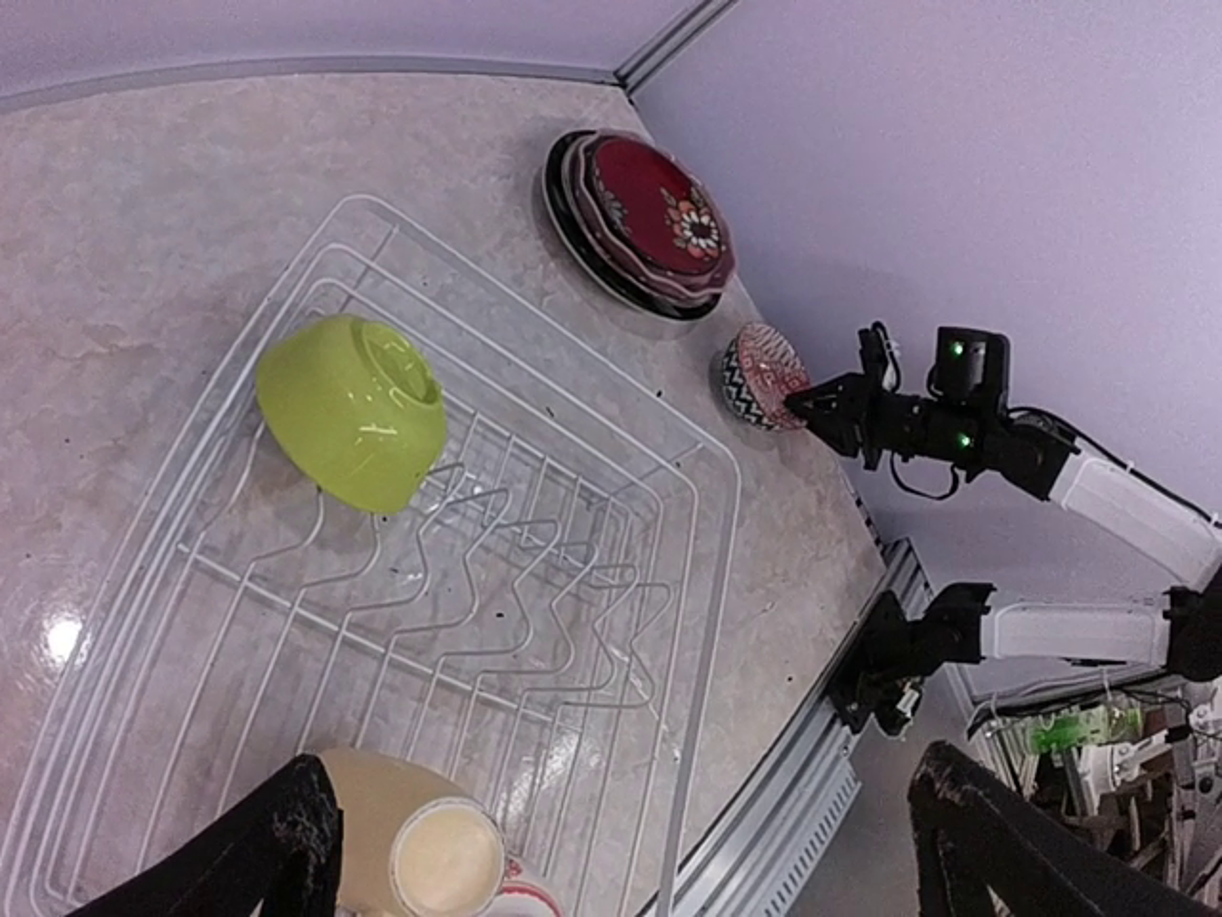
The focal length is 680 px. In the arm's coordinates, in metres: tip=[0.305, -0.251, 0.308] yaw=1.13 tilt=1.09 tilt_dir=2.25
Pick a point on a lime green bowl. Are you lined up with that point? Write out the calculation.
Lime green bowl: pixel (346, 390)
Where the gripper would land if it went straight down: (261, 758)
Error right in the image ≈ -0.007 m, after correcting for the viewing angle (in raw pixels, the point is right of the landing spot)
Error up in the image ≈ 0.164 m
Image right, in the arm's axes = (cos(yaw), sin(yaw)) = (cos(1.13), sin(1.13)) = (0.427, 0.904)
Image up, in the arm's axes = (-sin(yaw), cos(yaw)) = (-0.904, 0.427)
Move = error right * image right + error up * image up = -0.007 * (0.427, 0.904) + 0.164 * (-0.904, 0.427) = (-0.151, 0.064) m
New position = tip + move = (0.305, -0.251) + (-0.151, 0.064) = (0.154, -0.187) m
Length of the move = sqrt((-0.151)^2 + 0.064^2) = 0.164 m
Lined up (within 0.02 m)? 0.164 >= 0.02, so no
